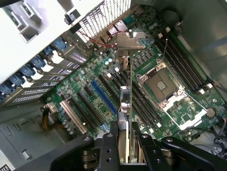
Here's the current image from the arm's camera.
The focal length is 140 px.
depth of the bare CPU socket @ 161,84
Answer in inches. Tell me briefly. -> The bare CPU socket @ 161,84 sits 12.1 in from the camera.
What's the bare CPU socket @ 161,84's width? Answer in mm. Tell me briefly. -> The true width of the bare CPU socket @ 161,84 is 48 mm.
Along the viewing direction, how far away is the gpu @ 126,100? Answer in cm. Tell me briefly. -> The range from the camera to the gpu @ 126,100 is 14.9 cm.
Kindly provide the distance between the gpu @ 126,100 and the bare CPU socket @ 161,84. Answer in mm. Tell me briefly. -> The real-world distance between the gpu @ 126,100 and the bare CPU socket @ 161,84 is approximately 185 mm.
